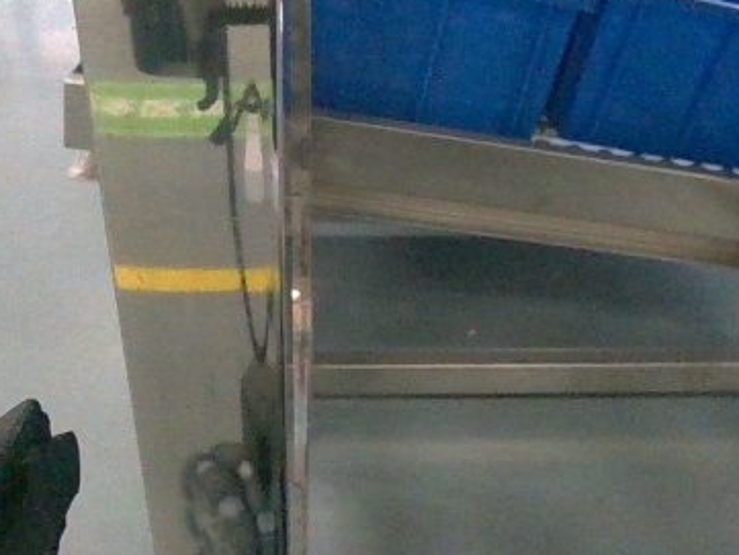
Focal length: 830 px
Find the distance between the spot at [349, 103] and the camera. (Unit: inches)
33.9 in
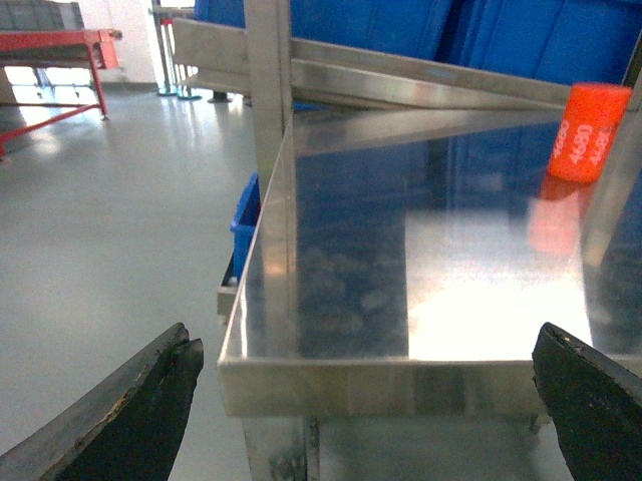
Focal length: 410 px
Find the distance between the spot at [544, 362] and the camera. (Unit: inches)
3.8 in
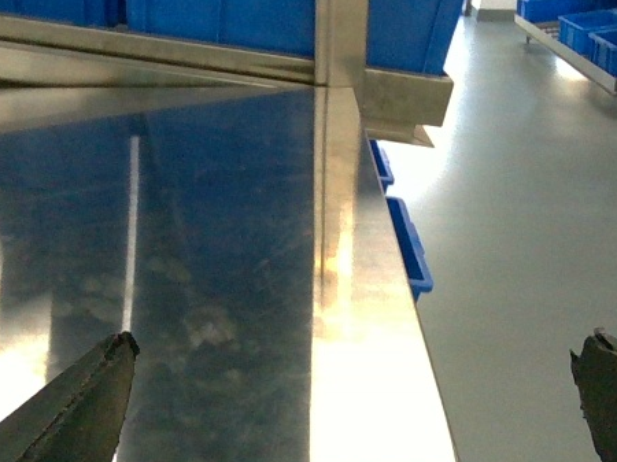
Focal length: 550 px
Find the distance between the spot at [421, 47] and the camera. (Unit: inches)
30.7 in
